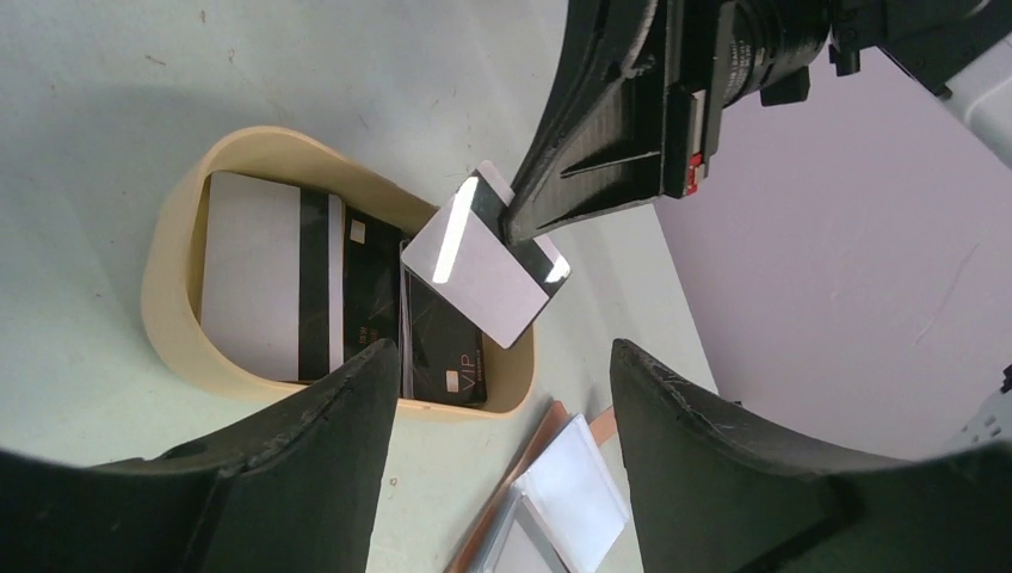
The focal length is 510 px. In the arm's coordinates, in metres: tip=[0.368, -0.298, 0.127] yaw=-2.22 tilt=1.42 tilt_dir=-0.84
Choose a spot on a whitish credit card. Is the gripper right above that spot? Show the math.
Whitish credit card: pixel (483, 269)
Spot straight below the gripper: (286, 406)
Gap right in the picture ≈ 0.041 m
Gap up in the picture ≈ 0.058 m
Picture right, in the arm's axes = (cos(yaw), sin(yaw)) = (cos(-2.22), sin(-2.22)) = (-0.605, -0.797)
Picture up, in the arm's axes = (-sin(yaw), cos(yaw)) = (0.797, -0.605)
Move = gap right × picture right + gap up × picture up = 0.041 × (-0.605, -0.797) + 0.058 × (0.797, -0.605) = (0.021, -0.068) m
Target = tip + move = (0.368, -0.298) + (0.021, -0.068) = (0.389, -0.366) m
Distance to move = √(0.021² + (-0.068)²) = 0.071 m
Lined up (within 0.02 m)? 0.071 ≥ 0.02, so no
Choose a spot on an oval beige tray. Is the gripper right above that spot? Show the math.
Oval beige tray: pixel (179, 239)
Spot straight below the gripper: (286, 406)
Gap right in the picture ≈ -0.066 m
Gap up in the picture ≈ 0.036 m
Picture right, in the arm's axes = (cos(yaw), sin(yaw)) = (cos(-2.22), sin(-2.22)) = (-0.605, -0.797)
Picture up, in the arm's axes = (-sin(yaw), cos(yaw)) = (0.797, -0.605)
Move = gap right × picture right + gap up × picture up = -0.066 × (-0.605, -0.797) + 0.036 × (0.797, -0.605) = (0.069, 0.031) m
Target = tip + move = (0.368, -0.298) + (0.069, 0.031) = (0.437, -0.267) m
Distance to move = √(0.069² + 0.031²) = 0.076 m
Lined up (within 0.02 m)? 0.076 ≥ 0.02, so no
